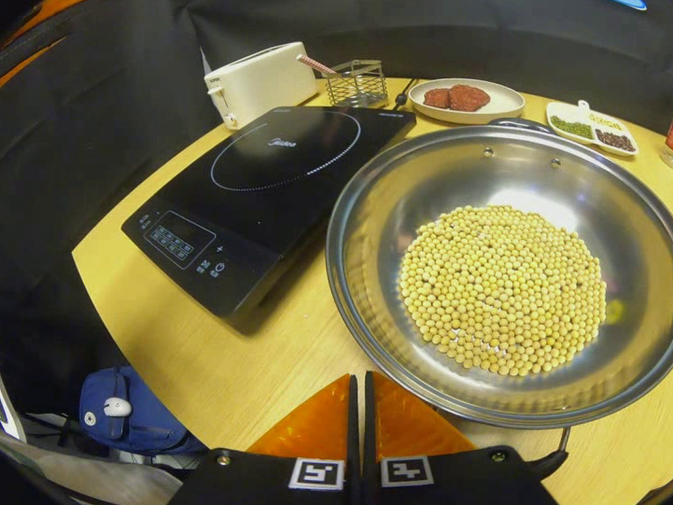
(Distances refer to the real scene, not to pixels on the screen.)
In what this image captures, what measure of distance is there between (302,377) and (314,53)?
2.874 ft

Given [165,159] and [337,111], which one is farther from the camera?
[165,159]

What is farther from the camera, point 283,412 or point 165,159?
point 165,159

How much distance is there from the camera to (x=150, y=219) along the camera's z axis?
12.18 inches

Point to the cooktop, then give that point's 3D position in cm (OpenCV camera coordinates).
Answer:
(263, 191), at (-7.4, -6.9, 29.0)

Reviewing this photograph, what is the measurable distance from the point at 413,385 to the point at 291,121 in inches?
16.37

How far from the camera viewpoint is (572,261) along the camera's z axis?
0.193 m

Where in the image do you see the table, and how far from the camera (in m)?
[194,351], 0.233 m

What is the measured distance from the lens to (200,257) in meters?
0.247

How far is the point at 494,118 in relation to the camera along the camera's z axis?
1.165ft

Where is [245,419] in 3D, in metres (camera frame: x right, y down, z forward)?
(-0.070, 0.141, 0.185)

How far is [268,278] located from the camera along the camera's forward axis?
22.4 centimetres

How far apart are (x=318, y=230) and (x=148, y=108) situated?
40.29 inches

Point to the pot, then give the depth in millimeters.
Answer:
(512, 274), 204 millimeters

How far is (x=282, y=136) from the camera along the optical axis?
371 millimetres

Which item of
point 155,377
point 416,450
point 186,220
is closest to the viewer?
point 416,450

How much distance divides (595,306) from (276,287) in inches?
10.68

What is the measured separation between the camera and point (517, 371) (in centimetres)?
15.4

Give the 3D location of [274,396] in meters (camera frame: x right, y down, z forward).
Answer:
(-0.047, 0.120, 0.195)

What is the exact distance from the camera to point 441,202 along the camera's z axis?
0.259 metres
